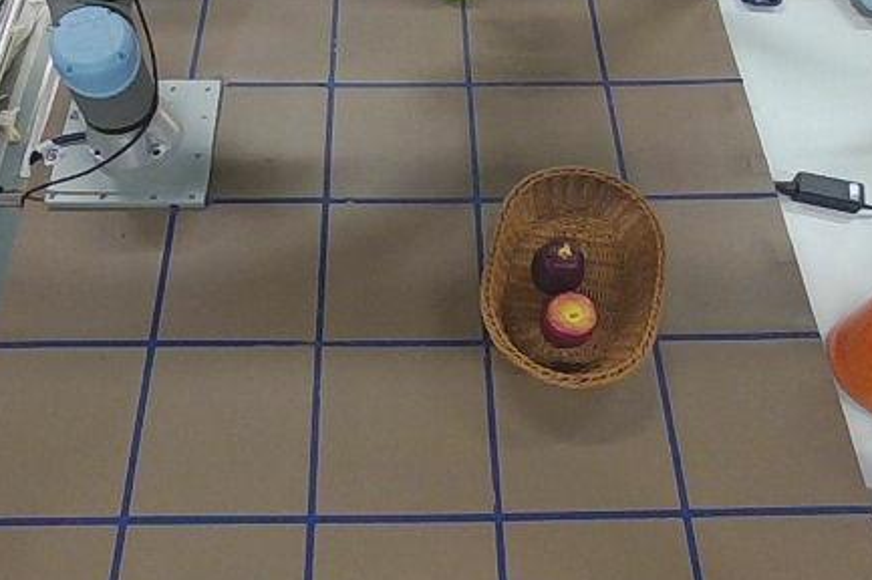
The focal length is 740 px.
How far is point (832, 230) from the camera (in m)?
1.23
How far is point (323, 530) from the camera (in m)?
0.94
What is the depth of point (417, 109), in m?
1.27
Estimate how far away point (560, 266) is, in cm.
101.5
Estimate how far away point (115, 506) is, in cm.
95.3
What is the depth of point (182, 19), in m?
1.38
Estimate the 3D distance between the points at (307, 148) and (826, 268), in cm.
86.9
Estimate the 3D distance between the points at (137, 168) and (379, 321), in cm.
46.1
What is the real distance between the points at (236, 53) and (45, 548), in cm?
84.1
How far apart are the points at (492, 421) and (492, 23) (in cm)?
74.2
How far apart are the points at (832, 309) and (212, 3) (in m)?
1.19
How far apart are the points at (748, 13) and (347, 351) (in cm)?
107.5
